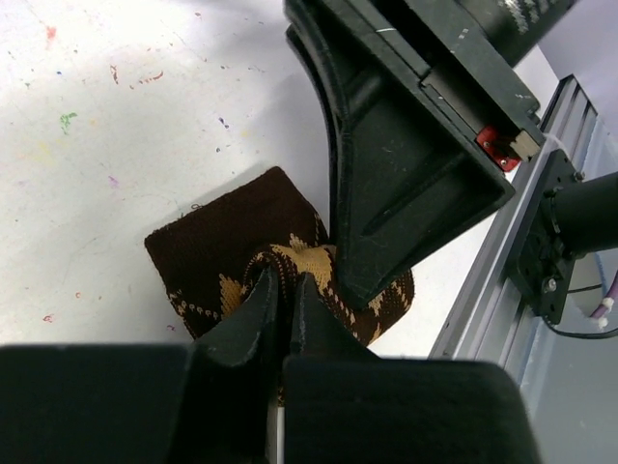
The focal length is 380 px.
Query: I'm wondering how far the socks near 217,253 is from the point at 545,150. In cm, please. Format: JSON
Result: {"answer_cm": 39.2}
Query: What depth would a depth sensor at the camera report for the point at 569,296? In cm, please. Format: JSON
Result: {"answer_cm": 34.0}
Query: I need to know if the socks near 217,253 is closer than 20 centimeters to the camera. Format: JSON
Result: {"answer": true}
Query: 10 centimeters: is the point at 218,86 farther than that from the camera? Format: JSON
Result: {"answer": true}
Query: Is it the point at 476,57 or the point at 213,25 that's closer to the camera? Format: JSON
Result: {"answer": "point at 476,57"}
Query: Please tell me the depth of the point at 545,150 as seen from the camera. In cm, please. Format: JSON
Result: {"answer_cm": 39.9}
Query: Determine whether the point at 363,316 or the point at 373,118 is closer to the camera. Format: JSON
Result: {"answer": "point at 373,118"}
